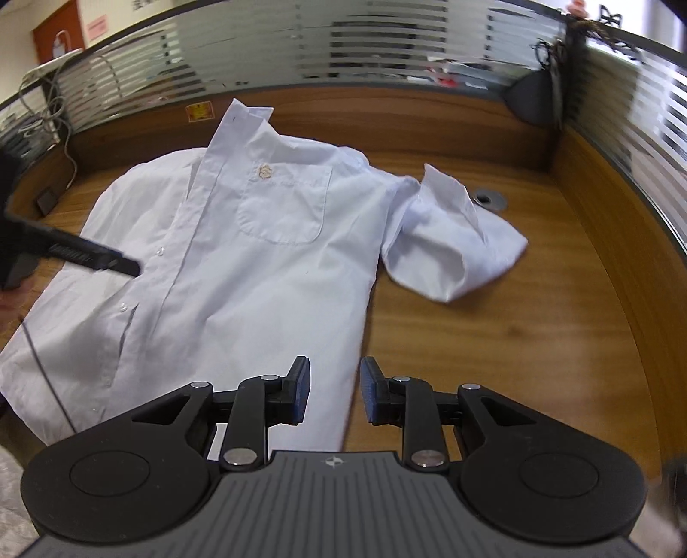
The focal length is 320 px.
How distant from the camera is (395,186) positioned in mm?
380

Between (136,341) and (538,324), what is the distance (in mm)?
423

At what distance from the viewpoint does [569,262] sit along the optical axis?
13.94 inches

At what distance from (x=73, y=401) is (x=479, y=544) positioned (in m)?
0.385

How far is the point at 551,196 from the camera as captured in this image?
45.1 cm

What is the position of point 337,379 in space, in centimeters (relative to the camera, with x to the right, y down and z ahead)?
(0.3, 6.7, 26.1)

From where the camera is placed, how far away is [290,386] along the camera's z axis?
0.095 m

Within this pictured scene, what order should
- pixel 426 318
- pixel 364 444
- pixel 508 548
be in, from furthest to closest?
pixel 426 318 → pixel 364 444 → pixel 508 548

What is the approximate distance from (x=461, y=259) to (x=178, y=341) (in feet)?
0.973

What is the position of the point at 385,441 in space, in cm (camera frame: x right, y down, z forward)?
(4.1, 11.4, 23.8)

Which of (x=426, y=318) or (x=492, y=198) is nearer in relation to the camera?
(x=426, y=318)

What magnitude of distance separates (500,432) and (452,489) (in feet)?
0.069

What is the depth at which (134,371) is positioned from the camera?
0.885 feet

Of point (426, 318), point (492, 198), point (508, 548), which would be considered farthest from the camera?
point (492, 198)

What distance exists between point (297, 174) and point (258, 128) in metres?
0.107

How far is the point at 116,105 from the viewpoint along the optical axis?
525 mm

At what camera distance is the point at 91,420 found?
243mm

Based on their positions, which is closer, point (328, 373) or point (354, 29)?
point (328, 373)

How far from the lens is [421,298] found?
0.328 meters

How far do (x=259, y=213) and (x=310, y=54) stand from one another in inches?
12.71

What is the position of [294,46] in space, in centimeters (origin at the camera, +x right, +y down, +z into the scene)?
(-6.7, -43.8, 43.1)

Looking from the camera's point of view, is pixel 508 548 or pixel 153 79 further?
pixel 153 79

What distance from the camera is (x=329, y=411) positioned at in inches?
9.59
